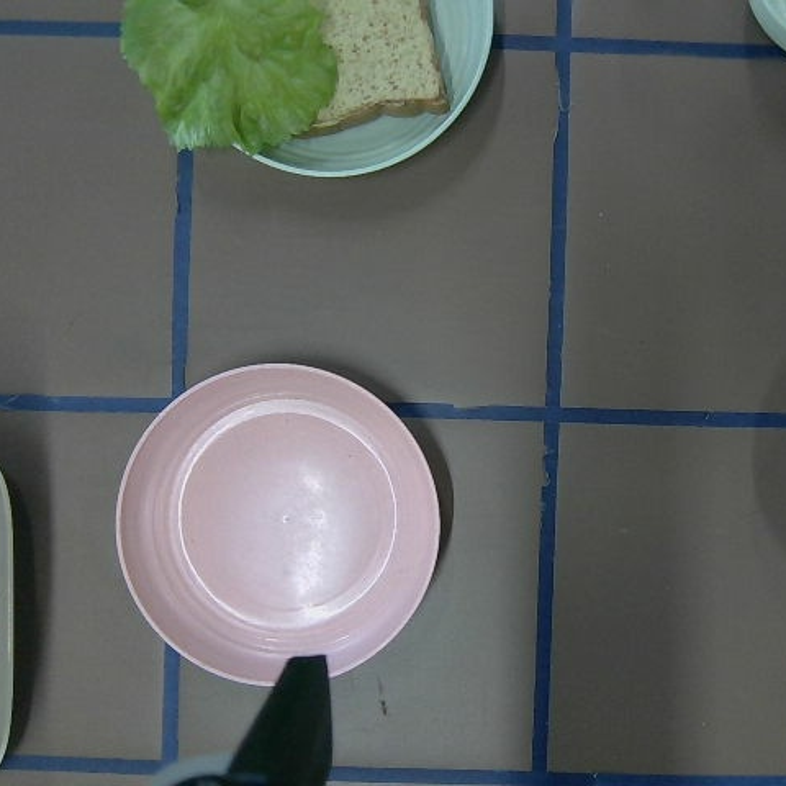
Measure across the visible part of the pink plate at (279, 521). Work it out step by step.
Physical span ≈ 20.4 cm
Edges: (117, 524), (439, 524)
Span in pixels = 439 - 117 = 322 px
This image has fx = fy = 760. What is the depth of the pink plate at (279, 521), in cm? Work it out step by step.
Distance from the camera = focal length · physical span / span in pixels = 760 · 20.4 / 322 = 48.1 cm
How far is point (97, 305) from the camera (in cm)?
48.9
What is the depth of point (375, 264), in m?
0.491
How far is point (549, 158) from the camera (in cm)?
49.1
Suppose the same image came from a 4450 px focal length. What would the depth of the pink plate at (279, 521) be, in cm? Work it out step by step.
Distance from the camera = focal length · physical span / span in pixels = 4450 · 20.4 / 322 = 281.9 cm
